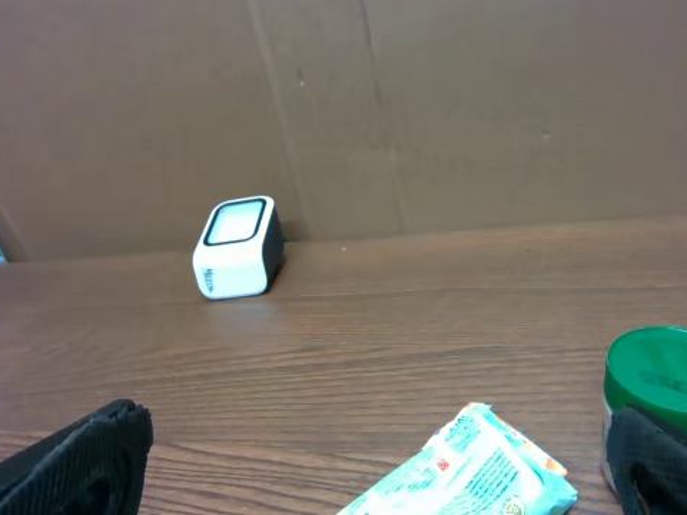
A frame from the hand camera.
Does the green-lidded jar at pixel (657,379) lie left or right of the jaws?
Right!

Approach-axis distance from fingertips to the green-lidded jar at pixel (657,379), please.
10.8 cm ahead.

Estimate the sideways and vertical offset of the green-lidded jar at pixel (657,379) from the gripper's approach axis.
It's 13.0 cm right and 7.7 cm down in the gripper's frame.

